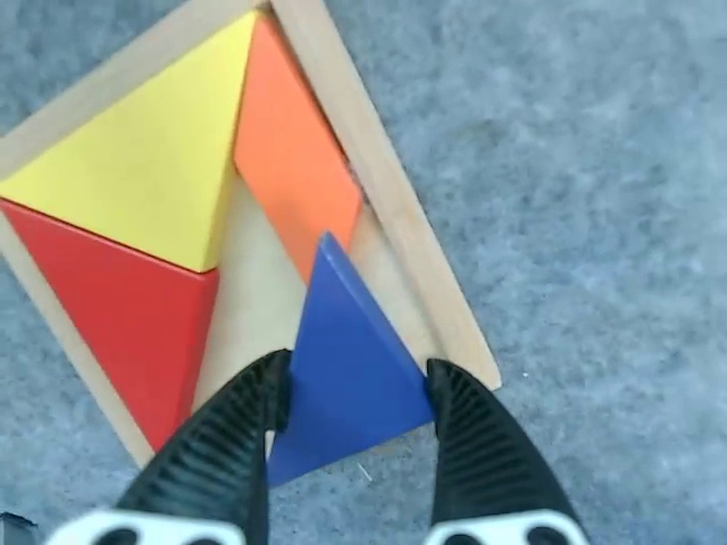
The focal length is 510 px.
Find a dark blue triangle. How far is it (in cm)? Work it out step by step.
Pixel: (342, 342)
Endpoints: (292, 358), (425, 388)
Span in pixels = √((425 - 292)² + (388 - 358)²) = 136 px
Actual span ≈ 3.1 cm
Depth = focal length × actual span / span in pixels = 510 × 3.1 / 136 = 11.6 cm
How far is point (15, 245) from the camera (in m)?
0.152
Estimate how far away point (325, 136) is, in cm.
12.5
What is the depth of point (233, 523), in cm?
7.6
